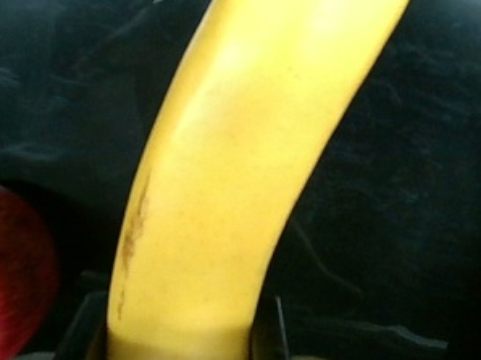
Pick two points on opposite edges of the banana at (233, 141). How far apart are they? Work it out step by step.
True size ≈ 3.3 cm
Edge pixels: (158, 114), (312, 171)
Size in pixels = √((312 - 158)² + (171 - 114)²) = 164 px
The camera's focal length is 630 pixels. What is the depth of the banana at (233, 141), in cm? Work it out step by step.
Distance = focal length · true size / size in pixels = 630 · 3.3 / 164 = 12.7 cm
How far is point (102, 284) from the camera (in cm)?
25.8
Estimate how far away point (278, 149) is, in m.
0.117
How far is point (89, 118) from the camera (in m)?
0.249
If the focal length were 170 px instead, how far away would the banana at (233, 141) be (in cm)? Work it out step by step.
Distance = focal length · true size / size in pixels = 170 · 3.3 / 164 = 3.4 cm
